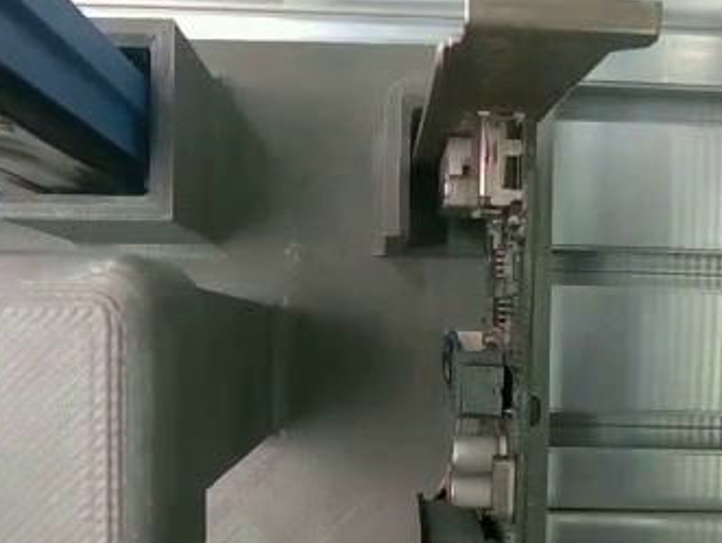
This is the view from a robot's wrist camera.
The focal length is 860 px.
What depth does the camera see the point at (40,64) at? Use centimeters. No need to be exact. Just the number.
13
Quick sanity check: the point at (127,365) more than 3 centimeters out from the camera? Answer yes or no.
Yes
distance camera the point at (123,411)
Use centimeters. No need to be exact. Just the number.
6
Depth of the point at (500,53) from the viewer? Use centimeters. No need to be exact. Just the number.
10
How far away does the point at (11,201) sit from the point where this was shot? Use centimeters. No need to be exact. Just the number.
17
